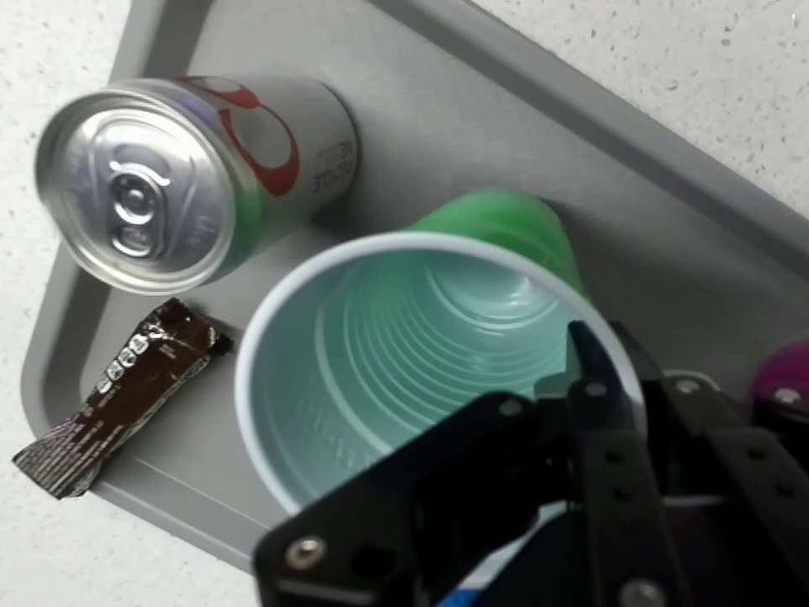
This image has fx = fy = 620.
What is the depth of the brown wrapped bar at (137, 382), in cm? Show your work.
Actual size ≈ 11.6 cm
Opposite edges: (36, 483), (204, 317)
Apparent size = √((204 − 36)² + (483 − 317)²) = 236 px
Distance from the camera = focal length × actual size ÷ apparent size = 620 × 11.6 ÷ 236 = 30.5 cm
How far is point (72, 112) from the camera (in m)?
0.15
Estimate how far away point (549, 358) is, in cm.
21.7
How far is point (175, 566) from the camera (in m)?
0.37
